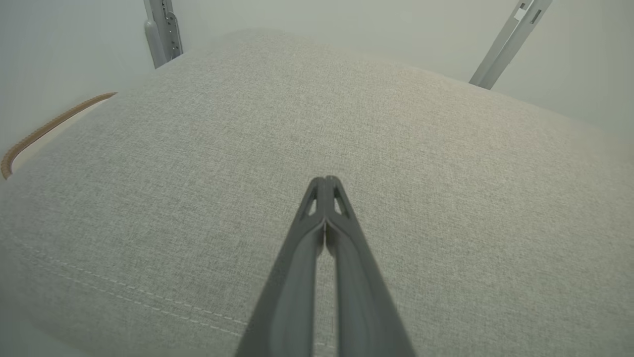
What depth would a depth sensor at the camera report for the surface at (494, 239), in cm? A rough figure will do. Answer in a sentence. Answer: I'd estimate 20 cm.
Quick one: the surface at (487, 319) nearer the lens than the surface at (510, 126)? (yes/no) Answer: Yes.
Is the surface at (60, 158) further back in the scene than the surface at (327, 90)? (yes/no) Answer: No.
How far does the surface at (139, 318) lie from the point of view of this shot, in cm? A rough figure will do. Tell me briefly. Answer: Depth: 14 cm.
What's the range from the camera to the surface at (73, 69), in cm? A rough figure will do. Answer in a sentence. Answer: The surface at (73, 69) sits about 47 cm away.
